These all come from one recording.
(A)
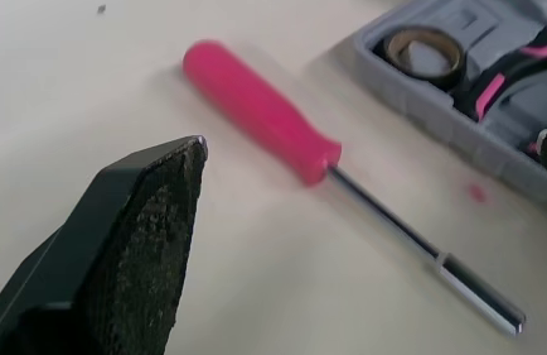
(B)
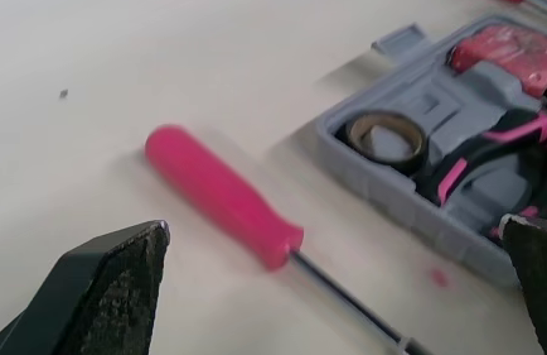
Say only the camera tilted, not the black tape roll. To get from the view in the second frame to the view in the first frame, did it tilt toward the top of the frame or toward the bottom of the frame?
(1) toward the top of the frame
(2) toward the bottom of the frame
(2)
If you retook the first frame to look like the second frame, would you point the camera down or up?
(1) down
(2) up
(2)
